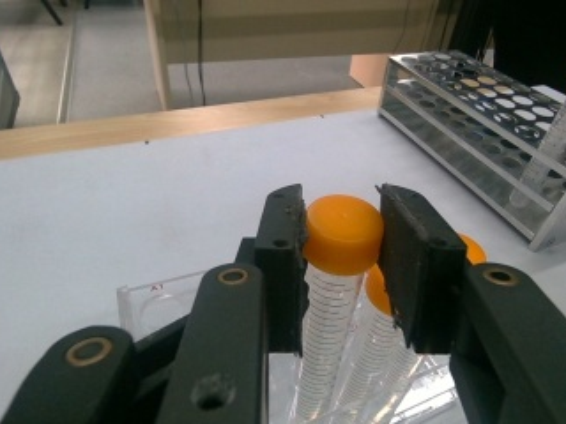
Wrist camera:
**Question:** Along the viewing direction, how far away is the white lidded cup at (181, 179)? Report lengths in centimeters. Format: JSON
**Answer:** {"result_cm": null}

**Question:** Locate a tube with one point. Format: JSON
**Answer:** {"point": [336, 265]}

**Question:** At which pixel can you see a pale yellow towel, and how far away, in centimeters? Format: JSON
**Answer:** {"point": null, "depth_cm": null}

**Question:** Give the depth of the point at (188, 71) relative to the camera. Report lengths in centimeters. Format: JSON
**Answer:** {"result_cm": 160.4}

